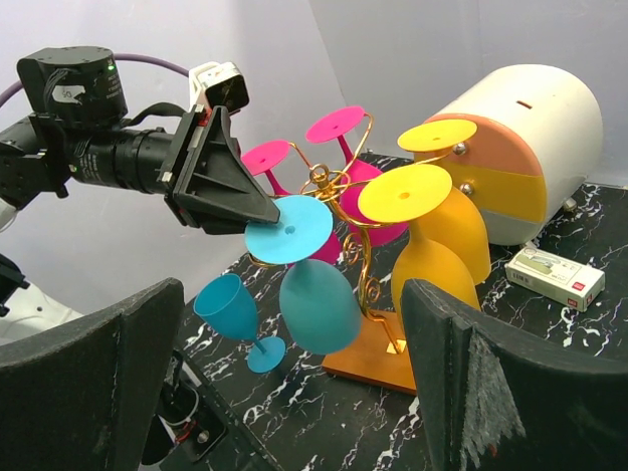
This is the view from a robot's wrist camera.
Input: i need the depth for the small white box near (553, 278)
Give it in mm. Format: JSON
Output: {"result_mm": 550}
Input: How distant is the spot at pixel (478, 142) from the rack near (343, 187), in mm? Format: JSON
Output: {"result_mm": 265}
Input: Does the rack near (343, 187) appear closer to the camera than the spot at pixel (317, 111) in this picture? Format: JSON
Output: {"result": true}
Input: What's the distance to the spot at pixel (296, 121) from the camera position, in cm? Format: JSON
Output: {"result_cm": 100.8}
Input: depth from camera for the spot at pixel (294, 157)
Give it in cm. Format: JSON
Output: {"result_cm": 103.1}
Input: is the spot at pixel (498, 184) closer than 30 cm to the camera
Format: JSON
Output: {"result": false}
